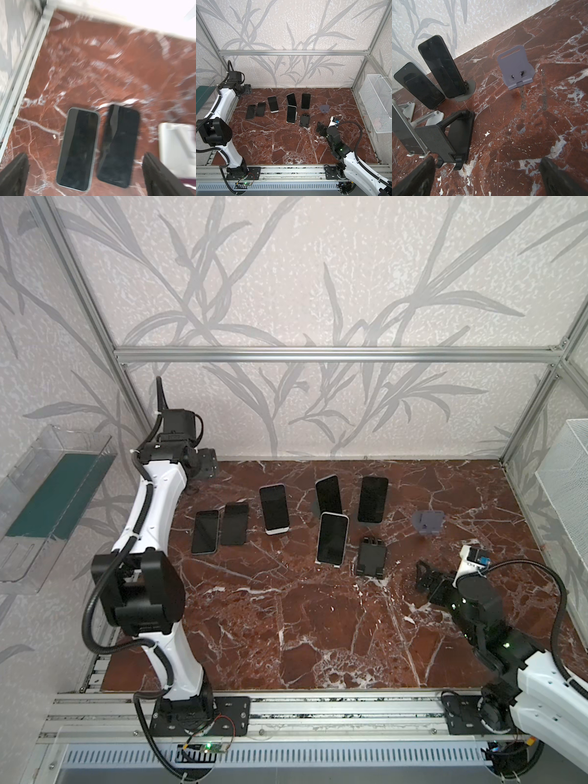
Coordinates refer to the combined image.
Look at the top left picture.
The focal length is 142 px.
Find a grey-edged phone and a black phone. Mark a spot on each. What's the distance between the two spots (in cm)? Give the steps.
Grey-edged phone: pixel (77, 149), depth: about 29.9 cm
Black phone: pixel (119, 145), depth: about 29.9 cm
Offset across the image: about 8.8 cm
Depth offset = 29.9 - 29.9 = 0.0 cm
Distance = sqrt(offset across the image^2 + depth offset^2) = sqrt(8.8^2 + 0.0^2) = 8.8 cm
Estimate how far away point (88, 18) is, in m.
0.376
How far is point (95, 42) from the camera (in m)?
0.359
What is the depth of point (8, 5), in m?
0.329
